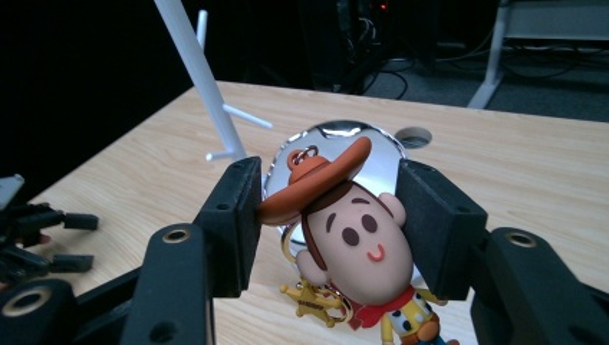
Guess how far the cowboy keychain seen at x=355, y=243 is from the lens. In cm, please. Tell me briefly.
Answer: 8.6 cm from the camera.
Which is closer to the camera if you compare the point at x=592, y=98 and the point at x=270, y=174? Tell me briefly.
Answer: It's the point at x=270, y=174.
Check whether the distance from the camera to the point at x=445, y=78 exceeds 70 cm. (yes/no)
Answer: Yes.
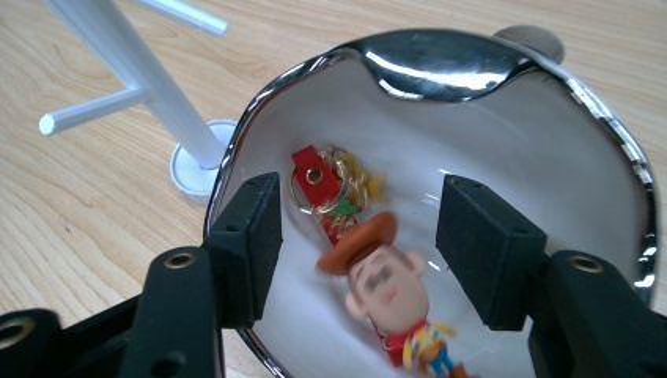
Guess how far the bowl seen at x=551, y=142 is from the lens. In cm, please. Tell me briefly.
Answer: 10.8 cm from the camera.
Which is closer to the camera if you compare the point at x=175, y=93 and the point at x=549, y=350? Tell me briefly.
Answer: It's the point at x=549, y=350.
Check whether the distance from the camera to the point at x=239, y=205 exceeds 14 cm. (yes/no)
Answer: No.
